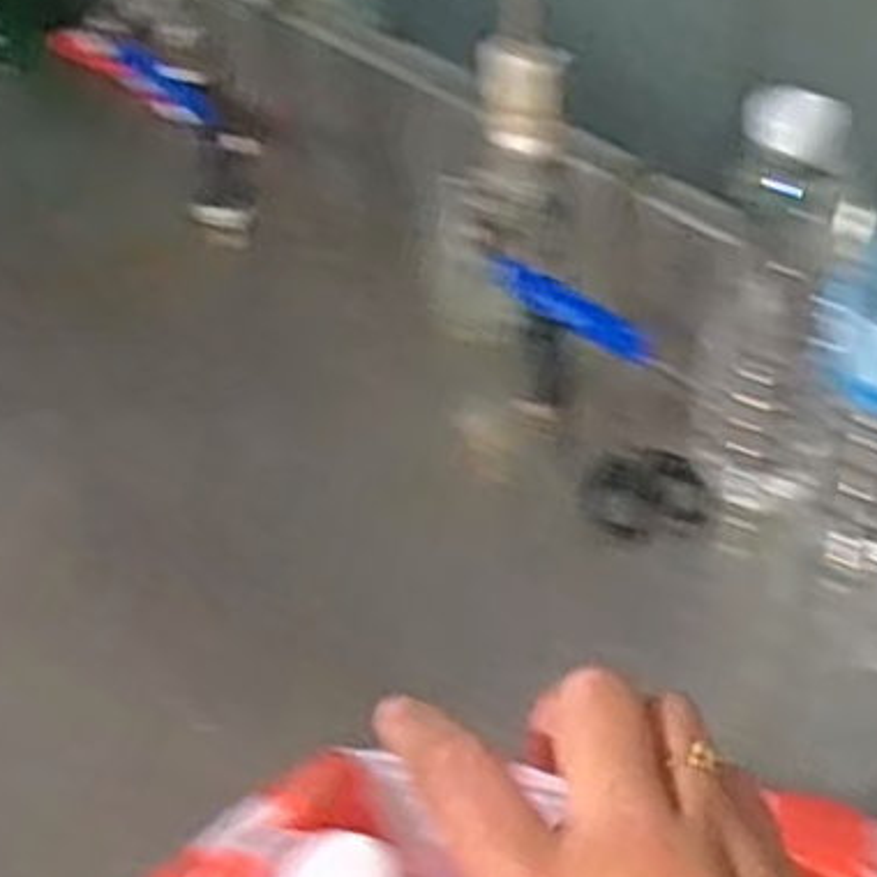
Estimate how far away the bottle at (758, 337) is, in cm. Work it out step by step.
Opposite edges: (798, 86), (734, 527)
Real span ≈ 20.5 cm
Apparent span = √((798 − 734)² + (527 − 86)²) = 446 px
Focal length ≈ 1540 px
Depth = focal length × real span / apparent span = 1540 × 20.5 / 446 = 70.8 cm
